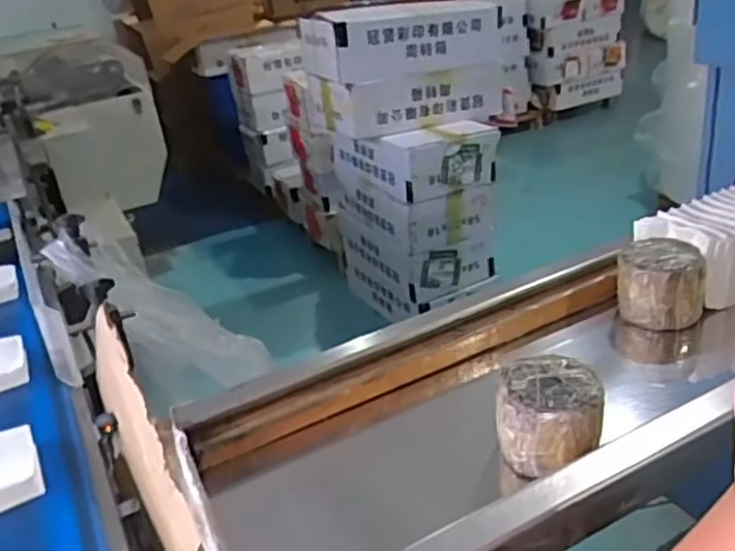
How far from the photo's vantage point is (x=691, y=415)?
22.83 inches

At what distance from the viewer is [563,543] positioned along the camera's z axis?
20.48 inches

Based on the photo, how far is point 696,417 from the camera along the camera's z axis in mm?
577

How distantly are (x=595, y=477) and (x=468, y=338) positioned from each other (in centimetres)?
26.8

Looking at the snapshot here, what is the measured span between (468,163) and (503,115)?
423 millimetres

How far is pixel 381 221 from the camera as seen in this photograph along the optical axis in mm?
2489

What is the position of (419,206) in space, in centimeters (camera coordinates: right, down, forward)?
(17.4, -22.9, 229.6)

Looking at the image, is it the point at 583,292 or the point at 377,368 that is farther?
the point at 583,292

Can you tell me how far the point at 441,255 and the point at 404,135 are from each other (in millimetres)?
430

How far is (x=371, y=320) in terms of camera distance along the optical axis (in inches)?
107.82

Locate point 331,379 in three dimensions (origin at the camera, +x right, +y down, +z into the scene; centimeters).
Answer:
(-3.7, 10.9, 72.2)

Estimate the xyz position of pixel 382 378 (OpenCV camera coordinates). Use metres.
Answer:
(0.016, 0.108, 0.728)

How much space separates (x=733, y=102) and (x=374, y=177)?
4.637 ft

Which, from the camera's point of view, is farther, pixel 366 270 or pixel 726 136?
pixel 366 270

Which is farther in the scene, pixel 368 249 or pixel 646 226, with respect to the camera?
pixel 368 249

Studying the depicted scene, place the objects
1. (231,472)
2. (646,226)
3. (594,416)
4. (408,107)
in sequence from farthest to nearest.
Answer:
(408,107), (646,226), (231,472), (594,416)

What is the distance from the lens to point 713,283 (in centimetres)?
77.5

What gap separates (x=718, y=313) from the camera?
79.1 cm

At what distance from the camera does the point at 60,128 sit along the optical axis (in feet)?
8.240

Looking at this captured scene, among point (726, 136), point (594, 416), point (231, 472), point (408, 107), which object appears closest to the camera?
point (594, 416)

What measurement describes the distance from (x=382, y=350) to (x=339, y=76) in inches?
66.52

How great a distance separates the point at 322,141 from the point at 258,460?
2.212m

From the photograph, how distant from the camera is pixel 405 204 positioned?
230.2 cm
